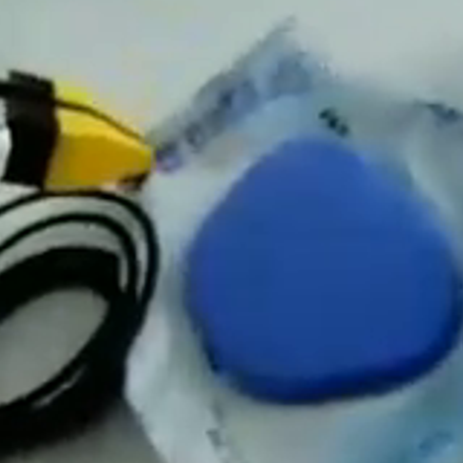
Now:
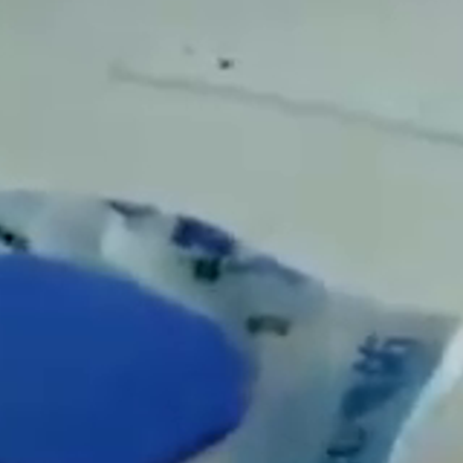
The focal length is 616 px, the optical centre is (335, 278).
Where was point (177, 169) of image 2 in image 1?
[210, 25]
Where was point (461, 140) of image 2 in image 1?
out of view
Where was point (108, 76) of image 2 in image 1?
[132, 8]
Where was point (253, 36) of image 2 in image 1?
out of view
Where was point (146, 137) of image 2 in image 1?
[180, 21]
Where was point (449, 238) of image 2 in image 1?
out of view
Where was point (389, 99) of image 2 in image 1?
out of view
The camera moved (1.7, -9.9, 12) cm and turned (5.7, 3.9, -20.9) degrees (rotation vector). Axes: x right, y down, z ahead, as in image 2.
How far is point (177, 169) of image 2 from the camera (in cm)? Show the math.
Match in image 1: (210, 25)
Lens distortion: too large to triangulate
Depth by eye: about 24.0 cm
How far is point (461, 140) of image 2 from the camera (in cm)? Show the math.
Match in image 1: out of view, so can't triangulate
Depth by eye: about 26.2 cm
